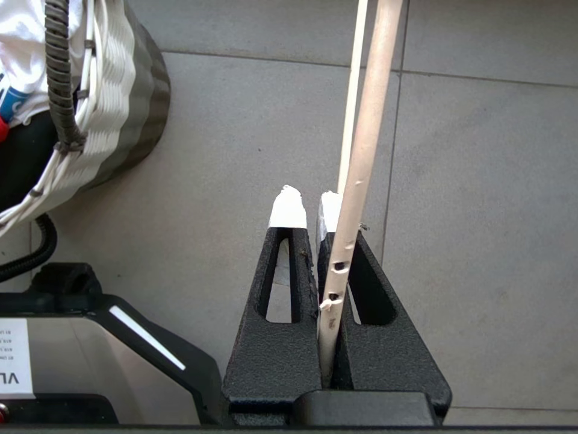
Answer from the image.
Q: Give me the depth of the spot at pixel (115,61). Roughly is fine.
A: Estimated at 13 inches.
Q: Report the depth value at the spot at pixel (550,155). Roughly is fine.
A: About 28 inches from the camera.
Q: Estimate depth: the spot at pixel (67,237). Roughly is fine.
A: It's about 25 inches away.
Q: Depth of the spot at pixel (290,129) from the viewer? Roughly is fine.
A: Estimated at 26 inches.
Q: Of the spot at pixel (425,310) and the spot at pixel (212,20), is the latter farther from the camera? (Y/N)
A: N
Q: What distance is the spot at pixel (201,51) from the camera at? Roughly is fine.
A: 24 inches.
